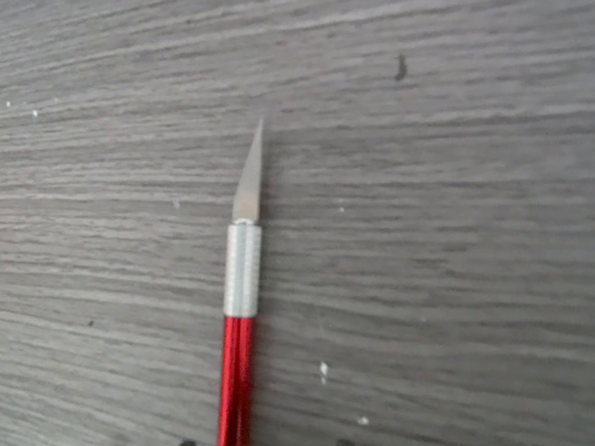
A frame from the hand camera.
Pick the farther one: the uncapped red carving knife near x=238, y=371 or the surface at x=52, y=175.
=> surface at x=52, y=175
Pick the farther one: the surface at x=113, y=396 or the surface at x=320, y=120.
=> surface at x=113, y=396
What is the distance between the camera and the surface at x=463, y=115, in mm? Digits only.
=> 91
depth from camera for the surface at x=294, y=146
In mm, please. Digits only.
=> 105
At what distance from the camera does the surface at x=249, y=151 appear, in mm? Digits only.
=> 110
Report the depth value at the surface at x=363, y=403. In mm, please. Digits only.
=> 97
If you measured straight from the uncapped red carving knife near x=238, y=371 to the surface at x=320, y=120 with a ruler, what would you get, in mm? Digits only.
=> 57
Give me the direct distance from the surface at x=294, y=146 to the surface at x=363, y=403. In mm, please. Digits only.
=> 55
